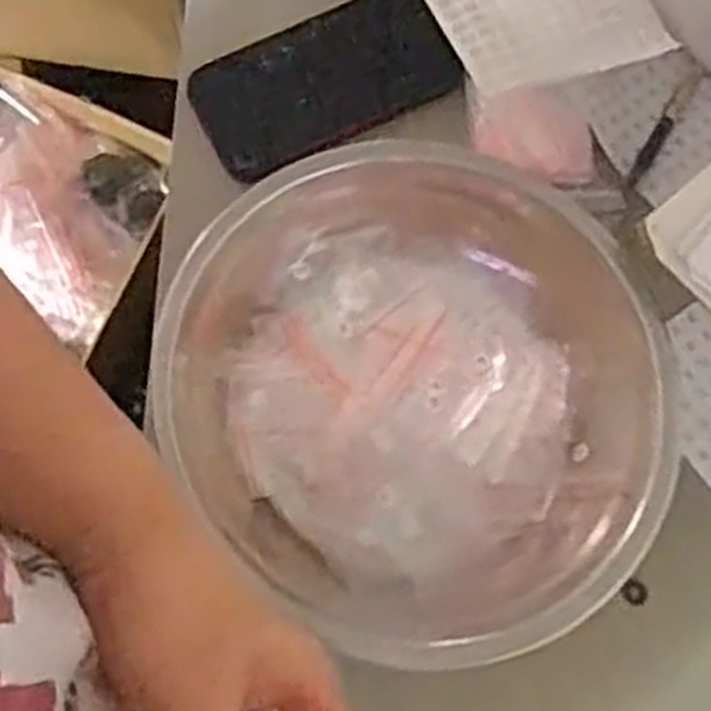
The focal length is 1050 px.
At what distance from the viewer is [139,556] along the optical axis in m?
0.38

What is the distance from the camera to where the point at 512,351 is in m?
0.59

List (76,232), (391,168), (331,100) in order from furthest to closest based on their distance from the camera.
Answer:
(76,232) > (331,100) > (391,168)

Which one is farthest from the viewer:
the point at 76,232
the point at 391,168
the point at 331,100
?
the point at 76,232

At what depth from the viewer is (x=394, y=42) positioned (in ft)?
2.11

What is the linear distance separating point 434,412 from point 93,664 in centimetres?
24.9

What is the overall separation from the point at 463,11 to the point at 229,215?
0.23 m

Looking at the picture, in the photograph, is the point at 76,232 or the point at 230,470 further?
the point at 76,232

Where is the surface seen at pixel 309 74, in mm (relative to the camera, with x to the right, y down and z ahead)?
(-28, -177, 640)

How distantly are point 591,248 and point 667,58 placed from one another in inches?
6.75

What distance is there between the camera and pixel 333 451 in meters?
0.58

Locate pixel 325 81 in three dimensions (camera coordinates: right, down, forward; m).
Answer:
(-0.019, -0.172, 0.640)

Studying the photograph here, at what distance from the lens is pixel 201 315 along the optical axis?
23.48 inches

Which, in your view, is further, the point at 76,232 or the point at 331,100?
the point at 76,232

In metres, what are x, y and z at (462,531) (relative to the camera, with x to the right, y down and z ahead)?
(0.054, 0.088, 0.572)

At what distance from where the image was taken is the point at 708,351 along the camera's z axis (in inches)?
24.25

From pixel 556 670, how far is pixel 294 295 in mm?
231

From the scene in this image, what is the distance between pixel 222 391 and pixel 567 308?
7.46 inches

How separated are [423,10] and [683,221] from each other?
8.90 inches

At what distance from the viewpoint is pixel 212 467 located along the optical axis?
576 mm

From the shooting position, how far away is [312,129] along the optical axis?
25.08 inches

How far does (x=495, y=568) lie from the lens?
570 mm
